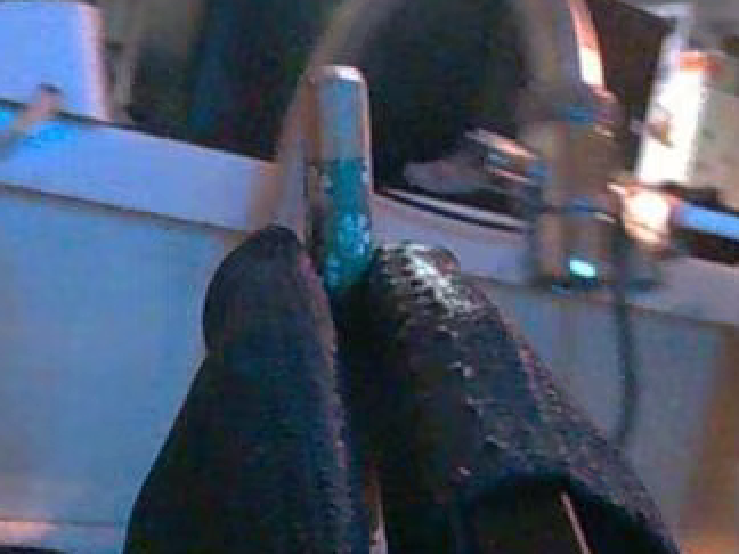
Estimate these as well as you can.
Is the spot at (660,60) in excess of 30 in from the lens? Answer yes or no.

no

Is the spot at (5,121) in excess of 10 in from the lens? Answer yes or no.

yes

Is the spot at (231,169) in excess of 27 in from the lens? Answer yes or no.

no

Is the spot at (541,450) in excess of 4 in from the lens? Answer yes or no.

no

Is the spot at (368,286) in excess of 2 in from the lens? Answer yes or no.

yes

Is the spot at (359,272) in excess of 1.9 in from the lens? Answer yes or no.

yes

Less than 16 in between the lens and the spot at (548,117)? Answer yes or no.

yes

